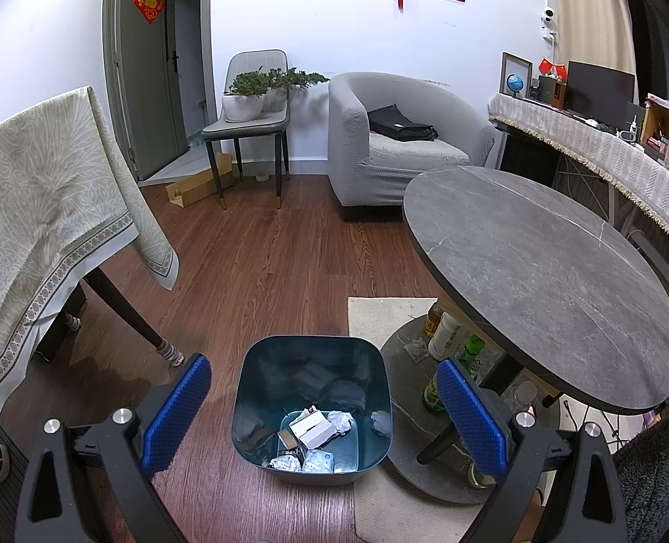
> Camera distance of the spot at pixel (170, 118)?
201 cm.
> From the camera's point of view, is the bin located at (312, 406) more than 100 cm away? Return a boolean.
False
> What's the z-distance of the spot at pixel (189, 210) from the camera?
139 cm.
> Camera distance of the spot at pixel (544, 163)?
131 cm.
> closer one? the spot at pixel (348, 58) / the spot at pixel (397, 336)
The spot at pixel (397, 336).
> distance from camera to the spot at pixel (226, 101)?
113 cm.
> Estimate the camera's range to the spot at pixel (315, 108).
148 cm.
